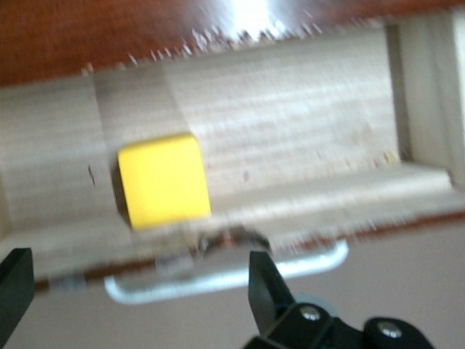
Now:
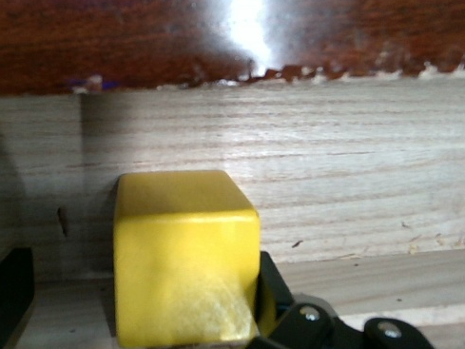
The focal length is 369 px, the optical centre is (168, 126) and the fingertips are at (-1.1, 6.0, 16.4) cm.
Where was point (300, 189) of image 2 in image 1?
[241, 138]
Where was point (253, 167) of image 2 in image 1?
[207, 128]
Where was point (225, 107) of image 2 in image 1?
[182, 90]
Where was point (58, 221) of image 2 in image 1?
[89, 175]
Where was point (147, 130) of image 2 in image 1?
[137, 111]
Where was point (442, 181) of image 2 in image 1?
[340, 122]
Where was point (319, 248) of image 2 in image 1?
[263, 179]
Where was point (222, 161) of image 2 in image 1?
[186, 126]
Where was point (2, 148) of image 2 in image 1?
[52, 132]
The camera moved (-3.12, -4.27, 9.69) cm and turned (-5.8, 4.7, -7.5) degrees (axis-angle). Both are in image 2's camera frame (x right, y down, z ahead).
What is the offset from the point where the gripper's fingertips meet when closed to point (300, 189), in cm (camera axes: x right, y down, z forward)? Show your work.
Match in image 1: (241, 138)
Lens distortion: small
Corrected for the turn = (241, 138) rotated by (5.8, -4.7, 7.5) degrees = (210, 108)
Shift in x = 210 - 300 = -90 px
Pixels from centre = 210 - 168 = 42 px
Depth = (focal length * move right - pixels from centre * move ahead) / shift = (369 * (-3.12) - 42 * 9.69) / (-90) = (-1151.28 - 406.98) / (-90) = -1558.26 / (-90) = 17.3 cm
Right of the camera = (x - centre x) * depth / focal length = (300 - 168) * 17.3 / 369 = 6.2 cm
Down from the camera = (y - centre y) * depth / focal length = (189 - 126) * 17.3 / 369 = 3.0 cm
Offset = (right, down, depth) - fingertips = (6.2, 3.0, 17.3) - (-1.1, 6.0, 16.4) = (7.3, -3.0, 0.9) cm
Between the fingers? no
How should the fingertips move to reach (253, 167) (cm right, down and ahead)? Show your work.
Match in image 1: (207, 128)
Lens distortion: small
Corrected for the turn = (207, 128) rotated by (5.8, -4.7, 7.5) degrees = (179, 94)
Shift in x = 179 - 253 = -74 px
Pixels from centre = 179 - 168 = 11 px
Depth = (focal length * move right - pixels from centre * move ahead) / shift = (369 * (-3.12) - 11 * 9.69) / (-74) = (-1151.28 - 106.59) / (-74) = -1257.87 / (-74) = 17.0 cm
Right of the camera = (x - centre x) * depth / focal length = (253 - 168) * 17.0 / 369 = 3.9 cm
Down from the camera = (y - centre y) * depth / focal length = (167 - 126) * 17.0 / 369 = 1.9 cm
Offset = (right, down, depth) - fingertips = (3.9, 1.9, 17.0) - (-1.1, 6.0, 16.4) = (5.0, -4.1, 0.6) cm
Between the fingers? no
